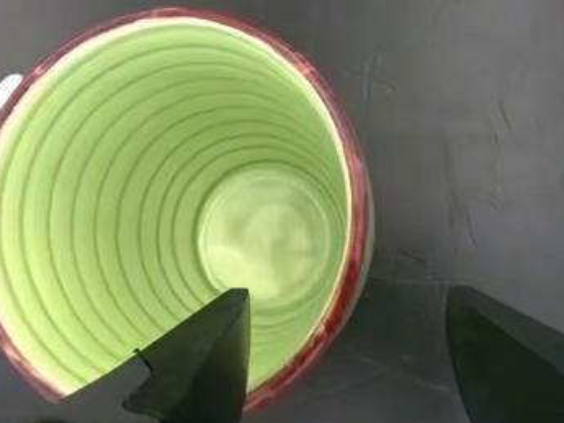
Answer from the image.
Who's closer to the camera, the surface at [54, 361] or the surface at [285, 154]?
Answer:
surface at [54, 361]
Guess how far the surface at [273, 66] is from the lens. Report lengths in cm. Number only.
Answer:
11.7
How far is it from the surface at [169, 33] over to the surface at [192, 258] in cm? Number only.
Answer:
9.0
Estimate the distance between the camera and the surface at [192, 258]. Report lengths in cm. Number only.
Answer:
18.9
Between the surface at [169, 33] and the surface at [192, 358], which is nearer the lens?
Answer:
surface at [192, 358]
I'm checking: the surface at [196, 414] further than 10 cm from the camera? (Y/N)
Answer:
N.
